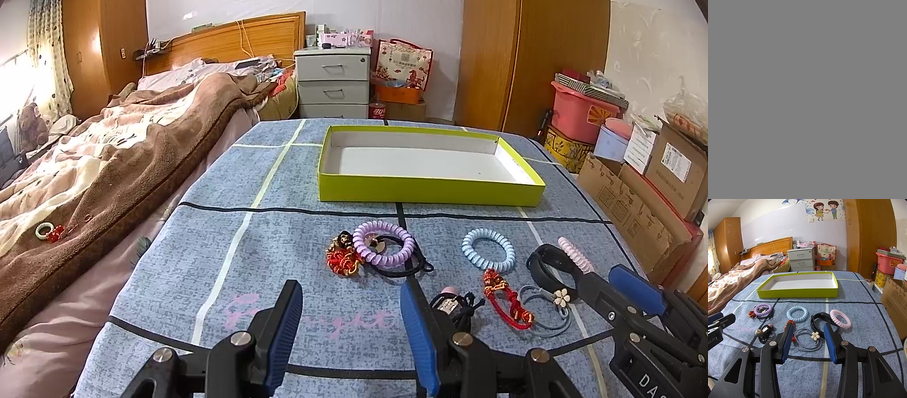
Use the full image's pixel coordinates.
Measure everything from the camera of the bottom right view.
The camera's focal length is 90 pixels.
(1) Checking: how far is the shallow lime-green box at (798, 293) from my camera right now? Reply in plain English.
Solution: The range from the camera to the shallow lime-green box at (798, 293) is 286 mm.
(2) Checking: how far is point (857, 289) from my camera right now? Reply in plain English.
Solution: The range from the camera to point (857, 289) is 309 mm.
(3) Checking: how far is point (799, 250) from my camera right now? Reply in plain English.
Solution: The range from the camera to point (799, 250) is 1291 mm.
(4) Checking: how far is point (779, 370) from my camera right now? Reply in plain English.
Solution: The range from the camera to point (779, 370) is 118 mm.
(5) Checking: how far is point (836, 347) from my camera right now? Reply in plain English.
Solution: The range from the camera to point (836, 347) is 70 mm.
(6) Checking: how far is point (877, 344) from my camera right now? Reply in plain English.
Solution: The range from the camera to point (877, 344) is 130 mm.
